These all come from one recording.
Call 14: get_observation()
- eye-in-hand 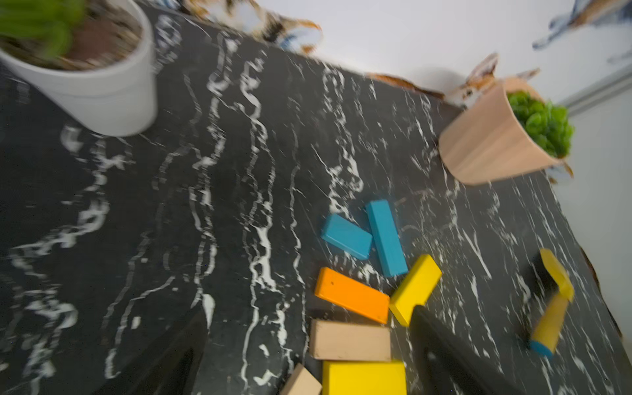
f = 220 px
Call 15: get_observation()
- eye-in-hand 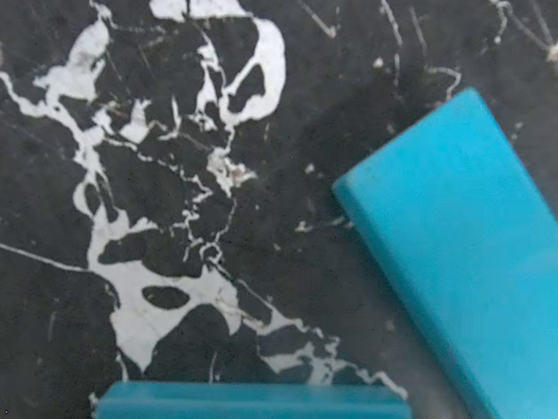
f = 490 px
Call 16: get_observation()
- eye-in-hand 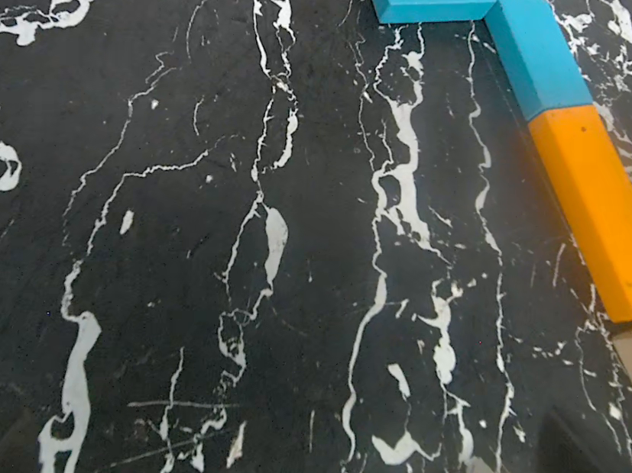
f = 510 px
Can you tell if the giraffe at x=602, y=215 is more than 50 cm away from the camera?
Nope.
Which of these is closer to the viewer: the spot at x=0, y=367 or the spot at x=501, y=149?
Between the spot at x=0, y=367 and the spot at x=501, y=149, the one more in the foreground is the spot at x=0, y=367.
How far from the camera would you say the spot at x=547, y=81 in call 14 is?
The distance from the camera to the spot at x=547, y=81 in call 14 is 48.4 cm.
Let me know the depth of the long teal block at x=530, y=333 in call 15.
The camera is separated from the long teal block at x=530, y=333 in call 15 by 9.2 cm.
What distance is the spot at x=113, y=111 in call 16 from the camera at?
The picture puts the spot at x=113, y=111 in call 16 at a depth of 19.1 cm.
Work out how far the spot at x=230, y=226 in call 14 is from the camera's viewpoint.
Seen from the camera, the spot at x=230, y=226 in call 14 lies at a depth of 23.2 cm.
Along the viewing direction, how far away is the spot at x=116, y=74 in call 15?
The distance between the lens and the spot at x=116, y=74 in call 15 is 10.4 cm.
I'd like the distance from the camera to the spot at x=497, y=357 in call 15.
Relative to the camera, the spot at x=497, y=357 in call 15 sits at a depth of 9.2 cm.
